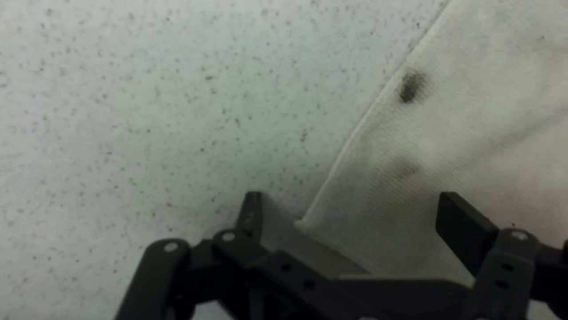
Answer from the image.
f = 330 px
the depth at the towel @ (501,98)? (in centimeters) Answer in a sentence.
From the lens, the towel @ (501,98) is about 15.6 centimeters away.
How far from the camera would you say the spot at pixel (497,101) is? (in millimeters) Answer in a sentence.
Along the camera's viewing axis, the spot at pixel (497,101) is 156 millimeters out.
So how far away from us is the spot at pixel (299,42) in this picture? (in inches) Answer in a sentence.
The spot at pixel (299,42) appears at a camera distance of 5.5 inches.
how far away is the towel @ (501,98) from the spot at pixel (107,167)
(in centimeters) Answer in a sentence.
The spot at pixel (107,167) and the towel @ (501,98) are 18.7 centimeters apart.
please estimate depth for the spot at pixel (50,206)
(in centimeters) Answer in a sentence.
The depth of the spot at pixel (50,206) is 15.0 centimeters.
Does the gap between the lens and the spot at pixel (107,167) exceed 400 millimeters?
No
